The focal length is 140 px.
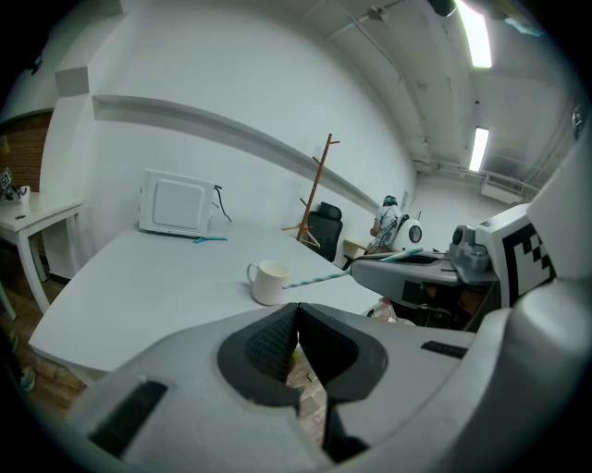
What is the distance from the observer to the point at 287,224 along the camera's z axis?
1.442 metres

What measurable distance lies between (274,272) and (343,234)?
186.1 centimetres

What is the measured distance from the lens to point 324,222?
5.250ft

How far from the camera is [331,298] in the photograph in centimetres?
42.9

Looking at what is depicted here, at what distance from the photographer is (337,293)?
0.475m

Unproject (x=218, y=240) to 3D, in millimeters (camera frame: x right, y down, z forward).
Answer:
(-358, 23, 600)

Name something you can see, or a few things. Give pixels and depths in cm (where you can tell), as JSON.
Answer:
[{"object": "mug", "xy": [269, 283], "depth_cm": 30.3}, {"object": "straw", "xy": [317, 280]}]

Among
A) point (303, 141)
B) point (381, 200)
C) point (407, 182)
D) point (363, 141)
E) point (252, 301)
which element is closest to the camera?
point (252, 301)

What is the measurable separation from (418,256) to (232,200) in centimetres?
120.5

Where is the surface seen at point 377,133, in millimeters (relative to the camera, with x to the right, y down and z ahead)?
(1206, -1516, 1619)

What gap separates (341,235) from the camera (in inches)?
79.03

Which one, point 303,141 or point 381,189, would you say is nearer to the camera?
point 303,141

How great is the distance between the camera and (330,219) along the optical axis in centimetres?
162.8

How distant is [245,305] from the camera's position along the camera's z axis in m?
0.299

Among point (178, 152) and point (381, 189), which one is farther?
point (381, 189)

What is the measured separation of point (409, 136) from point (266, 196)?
301.5 cm

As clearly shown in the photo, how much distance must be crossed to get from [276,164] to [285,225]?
604 millimetres

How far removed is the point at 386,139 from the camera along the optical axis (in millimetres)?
1768
